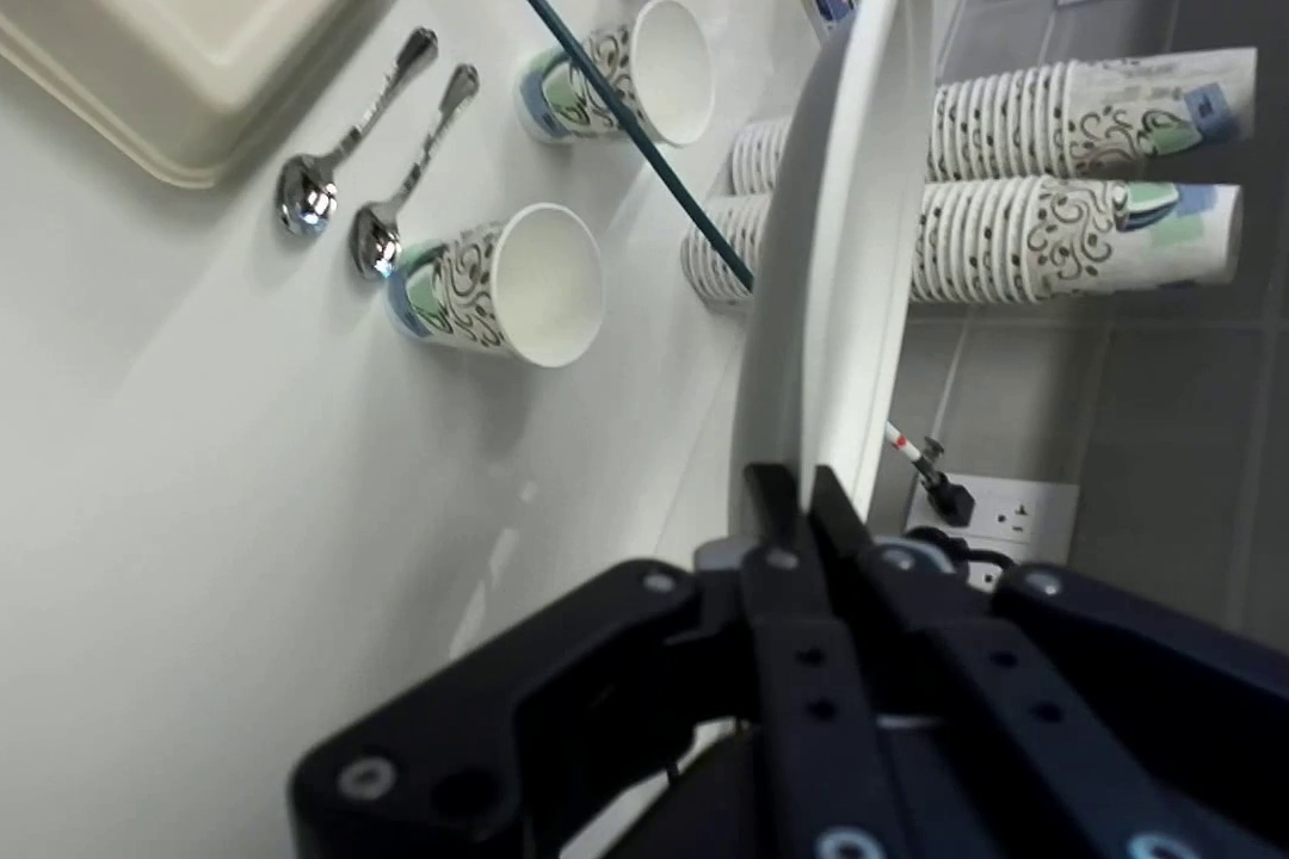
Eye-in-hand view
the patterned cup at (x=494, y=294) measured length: 116 millimeters
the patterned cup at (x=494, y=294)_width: 72 millimeters
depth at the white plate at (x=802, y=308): 163 millimeters
